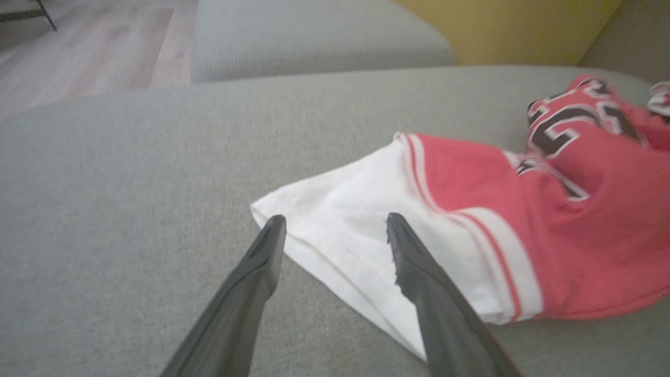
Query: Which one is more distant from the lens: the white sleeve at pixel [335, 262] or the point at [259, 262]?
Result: That would be the white sleeve at pixel [335, 262].
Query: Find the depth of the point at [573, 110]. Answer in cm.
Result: About 16.6 centimetres.
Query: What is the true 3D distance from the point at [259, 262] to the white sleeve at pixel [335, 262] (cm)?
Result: 7.0 centimetres
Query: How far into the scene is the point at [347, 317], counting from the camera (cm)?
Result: Approximately 13.2 centimetres.
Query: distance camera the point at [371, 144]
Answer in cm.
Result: 22.0 centimetres, roughly.
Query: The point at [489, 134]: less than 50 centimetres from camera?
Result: yep
